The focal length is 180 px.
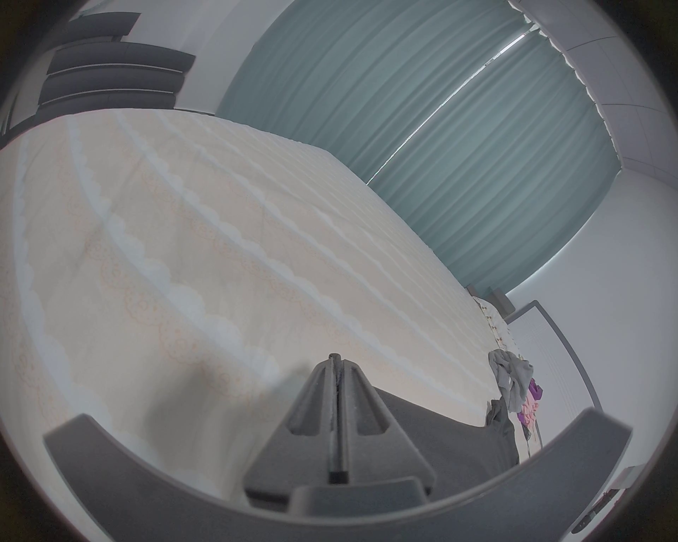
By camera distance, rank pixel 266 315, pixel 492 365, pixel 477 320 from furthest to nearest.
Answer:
1. pixel 477 320
2. pixel 492 365
3. pixel 266 315

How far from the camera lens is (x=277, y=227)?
0.638 ft

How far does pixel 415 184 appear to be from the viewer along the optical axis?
1.27 meters

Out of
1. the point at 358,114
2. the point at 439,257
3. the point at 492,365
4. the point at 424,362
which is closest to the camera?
the point at 424,362

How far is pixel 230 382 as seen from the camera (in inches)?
3.17

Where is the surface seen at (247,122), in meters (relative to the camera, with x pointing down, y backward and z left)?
(-1.455, -1.354, 0.889)

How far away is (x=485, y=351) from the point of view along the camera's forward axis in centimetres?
50.9

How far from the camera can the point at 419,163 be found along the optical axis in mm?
1189

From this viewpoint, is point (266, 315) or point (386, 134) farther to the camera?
point (386, 134)

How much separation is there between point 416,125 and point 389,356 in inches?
60.93

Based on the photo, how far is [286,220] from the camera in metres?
0.22

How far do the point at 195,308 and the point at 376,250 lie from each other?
0.32 metres

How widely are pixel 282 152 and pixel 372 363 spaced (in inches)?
19.95

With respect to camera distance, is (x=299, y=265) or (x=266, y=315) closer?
(x=266, y=315)

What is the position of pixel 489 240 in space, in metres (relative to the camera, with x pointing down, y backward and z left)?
(-0.272, -1.304, -1.314)

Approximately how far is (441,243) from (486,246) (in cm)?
43.6

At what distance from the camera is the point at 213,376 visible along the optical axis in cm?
7.6

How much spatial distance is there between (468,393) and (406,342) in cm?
19.4

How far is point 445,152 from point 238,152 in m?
1.45

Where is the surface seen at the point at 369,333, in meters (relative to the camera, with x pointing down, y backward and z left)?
(0.065, -0.185, -0.033)

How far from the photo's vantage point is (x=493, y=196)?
3.665 feet

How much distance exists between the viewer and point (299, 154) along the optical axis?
52.7 centimetres

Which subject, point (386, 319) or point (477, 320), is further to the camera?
point (477, 320)
